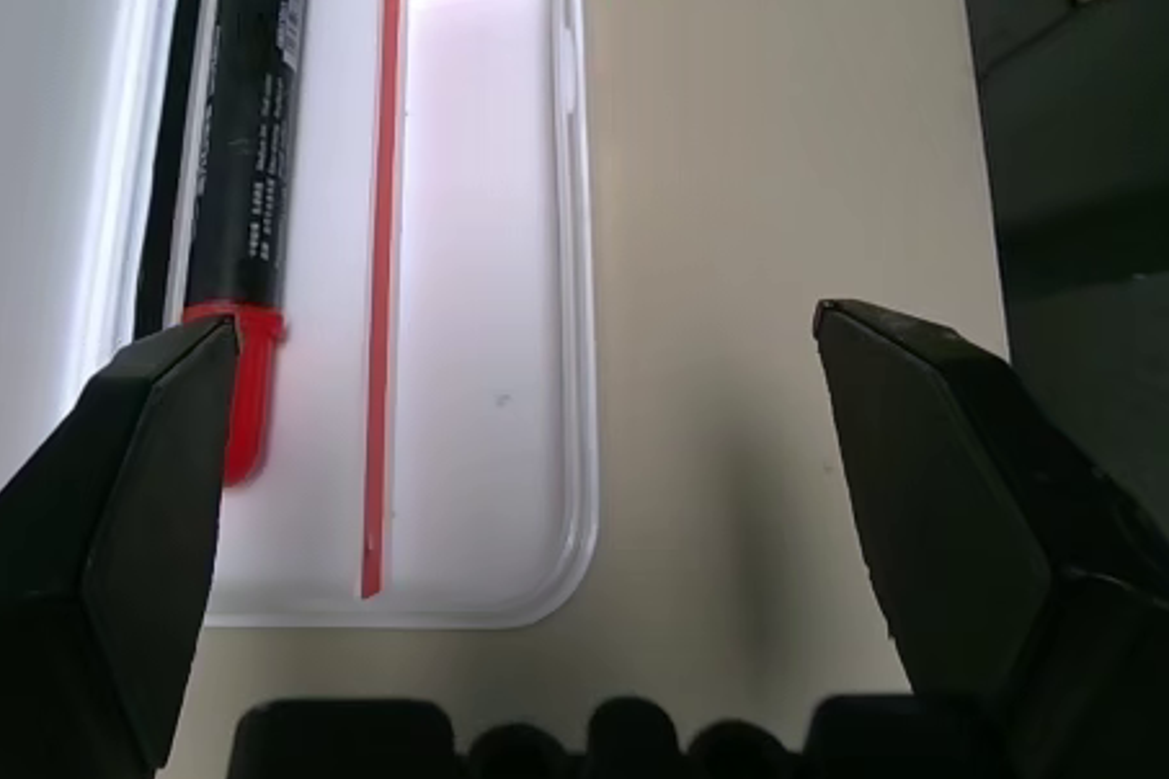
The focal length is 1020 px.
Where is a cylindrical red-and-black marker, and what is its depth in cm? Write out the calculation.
Pixel: (236, 261)
Edges: (196, 194), (286, 199)
Apparent size = √((286 − 196)² + (199 − 194)²) = 90 px
Physical size ≈ 1.8 cm
Distance = focal length × physical size ÷ apparent size = 1020 × 1.8 ÷ 90 = 20.4 cm
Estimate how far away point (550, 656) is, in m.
0.169
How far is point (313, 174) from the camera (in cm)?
21.0
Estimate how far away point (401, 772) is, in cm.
6.2
